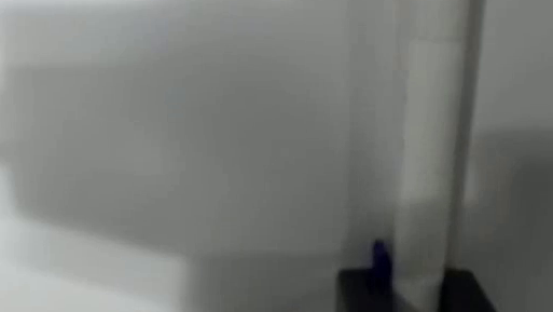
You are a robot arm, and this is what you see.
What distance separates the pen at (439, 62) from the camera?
15.0 cm

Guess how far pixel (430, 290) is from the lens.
15.9 cm

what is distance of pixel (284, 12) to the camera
15.7 cm

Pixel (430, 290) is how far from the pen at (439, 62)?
4.5 cm

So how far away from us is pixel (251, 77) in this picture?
16.0 cm

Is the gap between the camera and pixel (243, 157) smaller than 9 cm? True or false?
False

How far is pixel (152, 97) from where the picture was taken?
16.0 cm

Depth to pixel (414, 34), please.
15.0 cm

